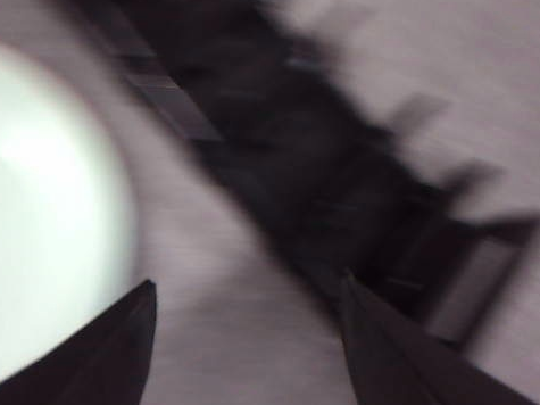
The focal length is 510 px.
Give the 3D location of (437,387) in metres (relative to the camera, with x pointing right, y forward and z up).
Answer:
(0.024, 0.078, -0.027)

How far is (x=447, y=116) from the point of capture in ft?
1.36

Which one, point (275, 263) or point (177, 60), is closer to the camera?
point (177, 60)

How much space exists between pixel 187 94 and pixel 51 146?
0.08 m

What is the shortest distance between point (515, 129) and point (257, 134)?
0.26 m

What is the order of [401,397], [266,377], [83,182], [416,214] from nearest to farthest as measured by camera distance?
[401,397] → [83,182] → [266,377] → [416,214]

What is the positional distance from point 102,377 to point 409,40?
0.39 metres

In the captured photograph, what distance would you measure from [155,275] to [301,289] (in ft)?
0.31

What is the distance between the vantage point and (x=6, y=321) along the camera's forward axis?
0.25 metres

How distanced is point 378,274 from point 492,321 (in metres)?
0.07

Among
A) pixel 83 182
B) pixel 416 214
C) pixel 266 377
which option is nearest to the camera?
pixel 83 182

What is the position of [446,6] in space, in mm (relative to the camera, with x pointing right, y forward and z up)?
(153, 447, 171)

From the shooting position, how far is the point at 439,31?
436mm

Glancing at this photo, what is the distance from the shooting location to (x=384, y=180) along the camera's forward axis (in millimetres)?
344

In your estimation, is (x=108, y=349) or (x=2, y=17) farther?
(x=2, y=17)

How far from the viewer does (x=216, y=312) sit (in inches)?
11.65

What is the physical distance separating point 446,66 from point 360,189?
16.7 centimetres

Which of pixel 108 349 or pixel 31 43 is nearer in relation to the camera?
pixel 108 349

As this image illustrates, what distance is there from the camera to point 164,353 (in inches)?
10.95

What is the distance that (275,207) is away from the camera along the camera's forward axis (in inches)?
12.01

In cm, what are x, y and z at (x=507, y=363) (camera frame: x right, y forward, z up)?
(16.7, 37.7, -11.3)

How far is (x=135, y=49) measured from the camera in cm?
28.9

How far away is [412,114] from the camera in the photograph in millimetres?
399
